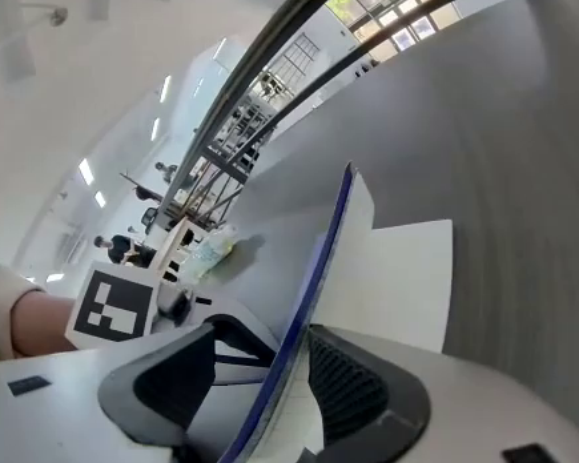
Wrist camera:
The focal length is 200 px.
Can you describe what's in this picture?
A gripper with black ridged fingers holds the blue-edged cover of an open book or notebook on a dark grey table, in a bright room with people in the background.
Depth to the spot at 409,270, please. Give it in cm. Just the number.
15.8
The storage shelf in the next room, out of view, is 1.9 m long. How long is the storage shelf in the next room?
The storage shelf is 1.9 m long.
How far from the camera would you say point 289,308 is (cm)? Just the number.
23.8
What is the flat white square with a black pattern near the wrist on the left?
A printed fiducial marker
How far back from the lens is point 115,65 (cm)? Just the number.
168.2
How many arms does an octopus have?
Eight
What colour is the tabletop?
Dark grey
